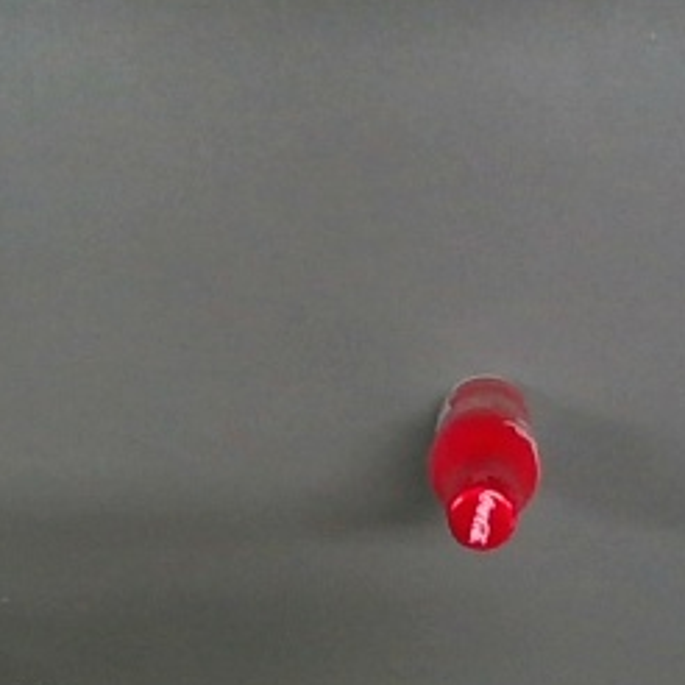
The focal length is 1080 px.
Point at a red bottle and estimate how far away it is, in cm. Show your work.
Position in the image: (483, 460)
Endpoints: (430, 463), (538, 463)
Size in pixels = 538 - 430 = 108 px
Actual size: about 5.0 cm
Distance = focal length * actual size / size in pixels = 1080 * 5.0 / 108 = 50.0 cm
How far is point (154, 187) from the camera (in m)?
0.599
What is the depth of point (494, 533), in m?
0.433
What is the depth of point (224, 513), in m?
0.624
